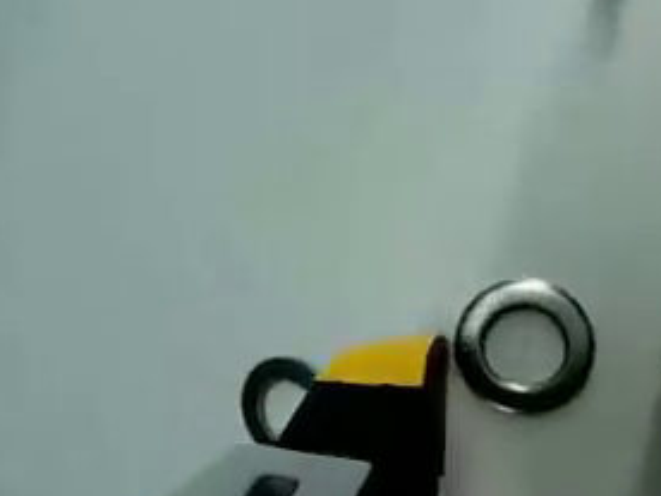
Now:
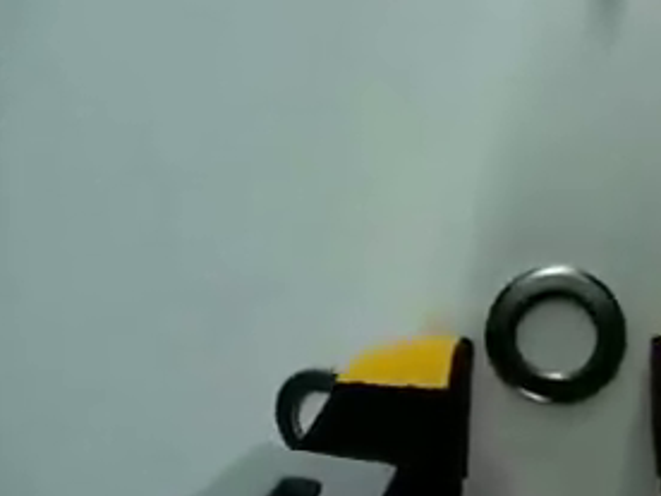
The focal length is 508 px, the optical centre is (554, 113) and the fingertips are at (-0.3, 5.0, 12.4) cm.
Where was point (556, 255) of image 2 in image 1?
[535, 269]
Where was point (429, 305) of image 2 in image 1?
[408, 308]
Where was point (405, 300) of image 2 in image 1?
[386, 302]
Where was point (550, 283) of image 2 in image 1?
[520, 296]
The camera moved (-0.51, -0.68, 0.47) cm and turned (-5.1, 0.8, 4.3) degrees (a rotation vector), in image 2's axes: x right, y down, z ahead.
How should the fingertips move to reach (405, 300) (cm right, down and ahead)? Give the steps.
Same point in image 1: (386, 302)
Lens distortion: too large to triangulate
Estimated depth ≈ 13.1 cm
Right of the camera ≈ -4.2 cm
Down from the camera ≈ 5.2 cm
Offset = (right, down, depth) - fingertips = (-4.2, 5.2, 13.1) - (-0.3, 5.0, 12.4) = (-3.9, 0.2, 0.7) cm
Would closing now pinch that exact spot? maybe
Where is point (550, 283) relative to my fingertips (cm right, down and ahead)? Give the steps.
Same point in image 1: (520, 296)
Lens distortion: too large to triangulate
Estimated depth ≈ 13.1 cm
Right of the camera = (x - centre x) · depth / focal length = (550 - 554) · 13.1 / 508 = -0.1 cm
Down from the camera = (y - centre y) · depth / focal length = (283 - 113) · 13.1 / 508 = 4.4 cm
Offset = (right, down, depth) - fingertips = (-0.1, 4.4, 13.1) - (-0.3, 5.0, 12.4) = (0.2, -0.6, 0.7) cm
Would closing now pinch that exact spot? maybe
